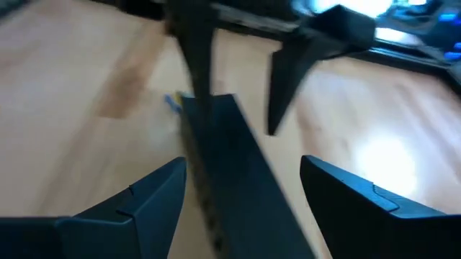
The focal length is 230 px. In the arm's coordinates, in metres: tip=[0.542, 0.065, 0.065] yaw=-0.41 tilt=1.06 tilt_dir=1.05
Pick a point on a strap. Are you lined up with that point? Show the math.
Strap: pixel (224, 158)
Where the gripper would land if it went straight down: (224, 217)
Offset right in the image ≈ -0.002 m
Offset up in the image ≈ 0.046 m
Image right, in the arm's axes = (cos(yaw), sin(yaw)) = (cos(-0.41), sin(-0.41)) = (0.917, -0.399)
Image up, in the arm's axes = (-sin(yaw), cos(yaw)) = (0.399, 0.917)
Move = offset right × image right + offset up × image up = -0.002 × (0.917, -0.399) + 0.046 × (0.399, 0.917) = (0.017, 0.043) m
Goal = tip + move = (0.542, 0.065) + (0.017, 0.043) = (0.559, 0.108) m
Length of the move = √(0.017² + 0.043²) = 0.046 m
Lined up (within 0.02 m)? 0.046 ≥ 0.02, so no
